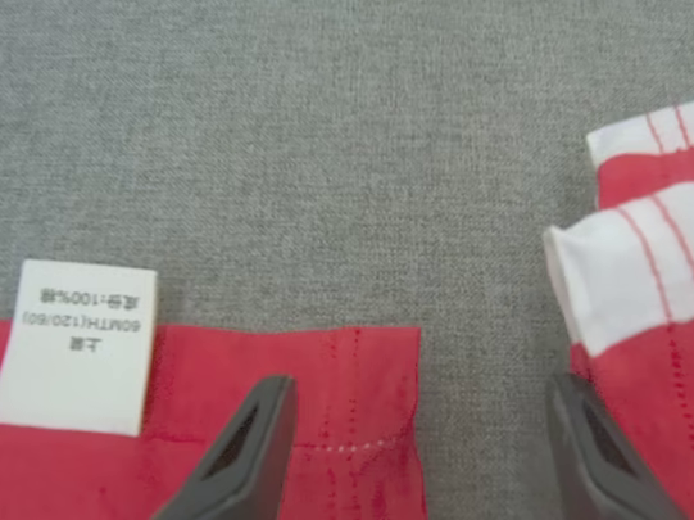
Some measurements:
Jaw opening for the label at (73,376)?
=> 1.0 inches
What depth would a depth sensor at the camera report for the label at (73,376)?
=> 4.7 inches
